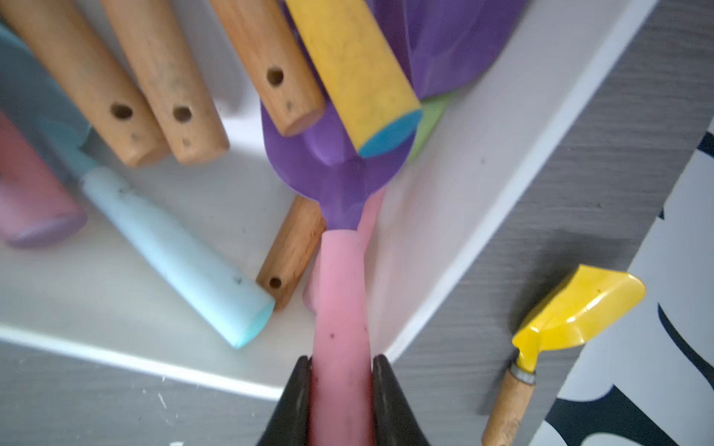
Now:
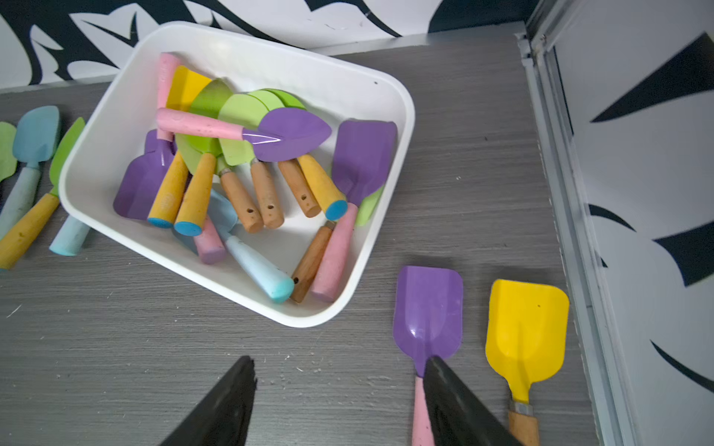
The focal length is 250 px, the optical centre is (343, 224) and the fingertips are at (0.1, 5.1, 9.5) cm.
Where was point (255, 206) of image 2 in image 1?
[137, 97]
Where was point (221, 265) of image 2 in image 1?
[75, 243]
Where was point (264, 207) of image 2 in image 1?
[165, 112]
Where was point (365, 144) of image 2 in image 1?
out of view
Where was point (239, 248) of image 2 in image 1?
[126, 215]
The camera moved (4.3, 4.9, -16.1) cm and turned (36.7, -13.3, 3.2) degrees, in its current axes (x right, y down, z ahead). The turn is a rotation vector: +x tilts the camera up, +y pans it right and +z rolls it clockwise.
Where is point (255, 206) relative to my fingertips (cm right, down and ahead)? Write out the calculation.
Same point in image 1: (137, 97)
Lens distortion: small
Corrected for the turn = (137, 97) rotated by (-36.7, 13.3, -3.2) degrees = (230, 280)
Disparity in y = 280 - 206 = 74 px
Pixels from centre = 280 - 224 = 56 px
Depth = (focal length · move down - pixels from centre · move ahead) / disparity = (250 · 4.9 - 56 · (-16.1)) / 74 = (1225 - (-901.6)) / 74 = 2126.6 / 74 = 28.7 cm
Right of the camera ≈ -10.1 cm
Down from the camera ≈ -1.9 cm
Offset = (right, down, depth) - fingertips = (-10.1, -1.9, 28.7) - (0.1, 5.1, 9.5) = (-10.2, -7.0, 19.2) cm
Between the fingers? no
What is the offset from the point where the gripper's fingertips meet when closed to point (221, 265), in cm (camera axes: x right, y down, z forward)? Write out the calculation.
Same point in image 1: (75, 243)
Lens distortion: small
Corrected for the turn = (75, 243) rotated by (-36.7, 13.3, -3.2) degrees = (128, 430)
Disparity in y = 430 - 265 = 165 px
Pixels from centre = 430 - 224 = 206 px
Depth = (focal length · move down - pixels from centre · move ahead) / disparity = (250 · 4.9 - 206 · (-16.1)) / 165 = (1225 - (-3316.6)) / 165 = 4541.6 / 165 = 27.5 cm
Right of the camera ≈ -13.4 cm
Down from the camera ≈ 4.2 cm
Offset = (right, down, depth) - fingertips = (-13.4, 4.2, 27.5) - (0.1, 5.1, 9.5) = (-13.5, -0.9, 18.0) cm
Between the fingers? no
